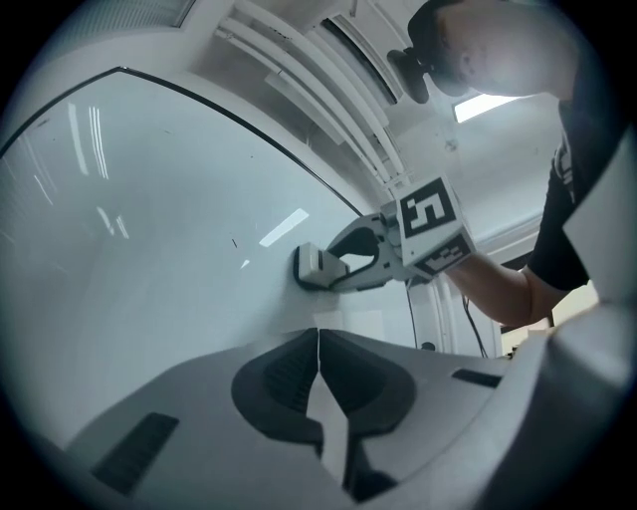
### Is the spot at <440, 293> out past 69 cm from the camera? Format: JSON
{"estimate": true}

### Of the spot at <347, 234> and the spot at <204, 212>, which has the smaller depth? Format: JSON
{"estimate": "spot at <204, 212>"}

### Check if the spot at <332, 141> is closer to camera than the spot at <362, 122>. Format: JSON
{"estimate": false}

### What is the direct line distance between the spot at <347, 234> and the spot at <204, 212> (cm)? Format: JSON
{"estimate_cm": 21.0}

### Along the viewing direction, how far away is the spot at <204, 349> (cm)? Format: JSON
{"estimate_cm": 10.8}

